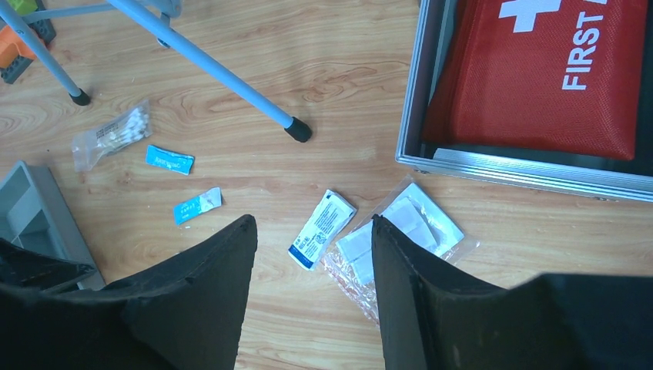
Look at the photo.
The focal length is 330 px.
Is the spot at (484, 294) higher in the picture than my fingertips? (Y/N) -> N
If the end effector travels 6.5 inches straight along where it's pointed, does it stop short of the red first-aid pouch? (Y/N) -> N
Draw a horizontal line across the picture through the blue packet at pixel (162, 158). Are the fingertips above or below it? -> below
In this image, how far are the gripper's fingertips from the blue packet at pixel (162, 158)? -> 13.5 inches
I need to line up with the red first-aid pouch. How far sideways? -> right 5.9 inches
